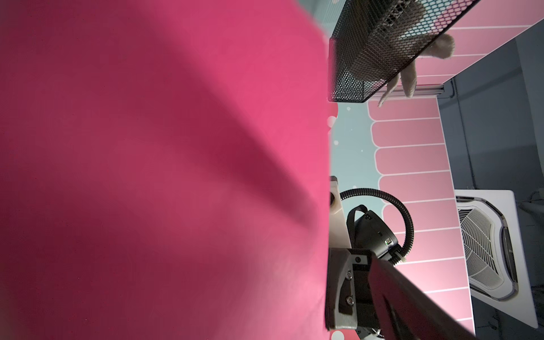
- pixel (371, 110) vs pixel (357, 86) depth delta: 0.413 m
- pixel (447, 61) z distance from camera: 0.630 m
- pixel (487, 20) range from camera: 0.471 m
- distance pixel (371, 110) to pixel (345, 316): 0.775 m
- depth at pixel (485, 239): 1.603 m
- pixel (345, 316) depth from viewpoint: 0.173 m
